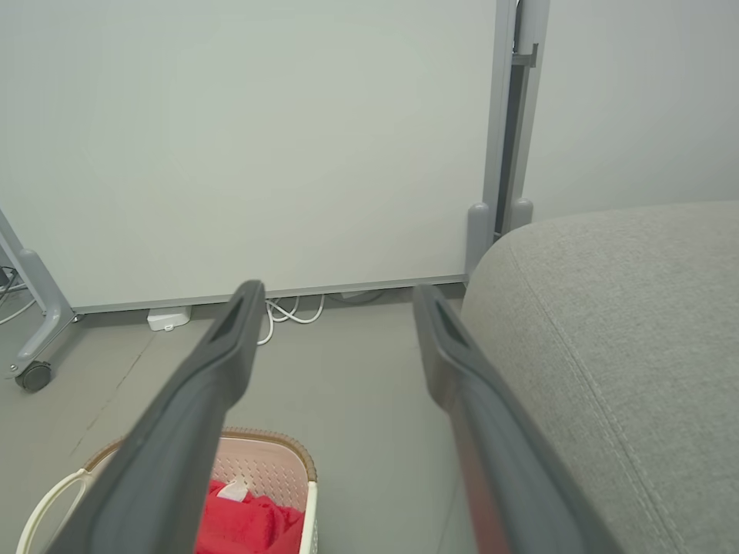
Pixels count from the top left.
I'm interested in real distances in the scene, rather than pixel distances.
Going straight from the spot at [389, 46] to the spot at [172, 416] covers 643 millimeters.
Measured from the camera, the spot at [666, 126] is 657 millimeters away.
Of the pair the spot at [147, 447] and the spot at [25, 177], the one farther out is the spot at [25, 177].
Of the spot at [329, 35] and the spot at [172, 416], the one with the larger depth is the spot at [329, 35].
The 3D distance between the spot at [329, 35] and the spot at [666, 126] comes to 587 millimeters.
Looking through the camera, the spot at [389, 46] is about 577 millimeters away.
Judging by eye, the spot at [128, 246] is 751 millimeters from the camera.
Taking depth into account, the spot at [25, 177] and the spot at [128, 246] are 222 millimeters apart.
